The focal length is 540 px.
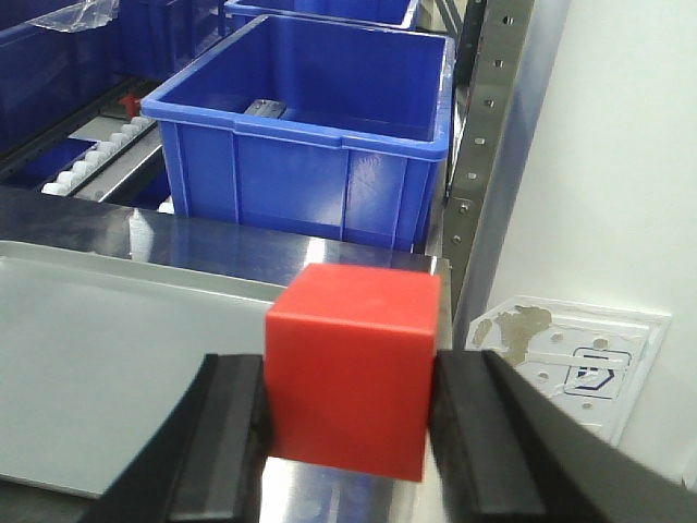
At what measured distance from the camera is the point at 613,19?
0.672 metres

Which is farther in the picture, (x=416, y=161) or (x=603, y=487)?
(x=416, y=161)

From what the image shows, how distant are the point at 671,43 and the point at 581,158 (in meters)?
0.171

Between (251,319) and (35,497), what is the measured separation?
20.8 cm

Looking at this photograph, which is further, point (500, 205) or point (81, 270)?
point (500, 205)

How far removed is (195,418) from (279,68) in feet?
3.142

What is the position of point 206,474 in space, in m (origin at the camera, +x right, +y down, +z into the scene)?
(-0.021, 0.034, 0.080)

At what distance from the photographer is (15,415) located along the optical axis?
0.380 m

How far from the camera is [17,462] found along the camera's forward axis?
0.348 m

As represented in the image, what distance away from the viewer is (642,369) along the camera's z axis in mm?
898

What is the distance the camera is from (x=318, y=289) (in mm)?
125

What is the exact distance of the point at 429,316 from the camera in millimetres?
113

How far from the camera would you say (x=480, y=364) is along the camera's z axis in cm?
11.3

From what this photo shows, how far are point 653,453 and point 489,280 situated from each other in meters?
0.462

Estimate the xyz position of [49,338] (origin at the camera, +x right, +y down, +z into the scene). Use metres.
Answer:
(-0.244, 0.079, 0.449)

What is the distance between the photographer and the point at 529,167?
30.59 inches

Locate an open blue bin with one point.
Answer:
(305, 143)

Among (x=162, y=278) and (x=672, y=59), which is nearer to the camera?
(x=162, y=278)

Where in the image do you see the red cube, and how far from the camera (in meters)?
(354, 349), 0.107 meters
